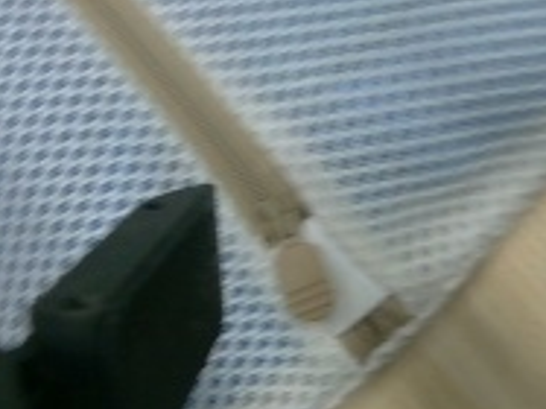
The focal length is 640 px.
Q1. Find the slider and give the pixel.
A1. x=308, y=278

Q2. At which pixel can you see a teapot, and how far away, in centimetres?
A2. Teapot not found

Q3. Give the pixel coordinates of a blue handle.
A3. Not found

